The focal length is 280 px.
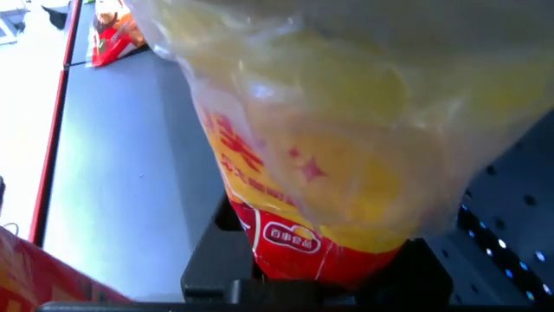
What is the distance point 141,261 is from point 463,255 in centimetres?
26.7

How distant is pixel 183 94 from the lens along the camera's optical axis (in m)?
0.391

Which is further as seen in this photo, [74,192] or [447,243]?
[74,192]

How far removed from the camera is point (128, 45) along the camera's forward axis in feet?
1.496

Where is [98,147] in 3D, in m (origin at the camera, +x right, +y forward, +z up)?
(-0.223, 0.356, 0.009)

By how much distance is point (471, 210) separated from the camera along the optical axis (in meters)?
0.195

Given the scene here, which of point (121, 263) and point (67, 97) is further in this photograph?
point (67, 97)

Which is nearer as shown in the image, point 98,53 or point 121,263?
point 121,263

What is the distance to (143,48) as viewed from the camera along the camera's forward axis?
0.468 metres

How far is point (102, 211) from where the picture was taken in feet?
0.981

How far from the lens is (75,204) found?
0.305 meters

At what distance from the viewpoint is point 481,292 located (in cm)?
18.4

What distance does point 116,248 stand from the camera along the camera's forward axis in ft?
0.893

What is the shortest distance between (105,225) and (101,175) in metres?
0.070

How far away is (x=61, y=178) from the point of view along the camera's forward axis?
328 mm

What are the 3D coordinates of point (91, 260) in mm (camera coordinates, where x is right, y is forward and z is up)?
(-173, 265, -100)

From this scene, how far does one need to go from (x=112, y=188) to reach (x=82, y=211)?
3.6 centimetres

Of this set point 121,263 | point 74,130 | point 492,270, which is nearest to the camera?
point 492,270

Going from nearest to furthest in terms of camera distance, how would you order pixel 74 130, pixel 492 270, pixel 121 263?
pixel 492 270, pixel 121 263, pixel 74 130

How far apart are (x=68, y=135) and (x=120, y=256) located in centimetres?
20.3

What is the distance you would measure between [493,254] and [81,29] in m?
0.671

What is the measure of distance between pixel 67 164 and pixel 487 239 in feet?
1.397

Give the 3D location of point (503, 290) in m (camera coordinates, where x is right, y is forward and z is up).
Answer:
(0.146, 0.178, -0.087)
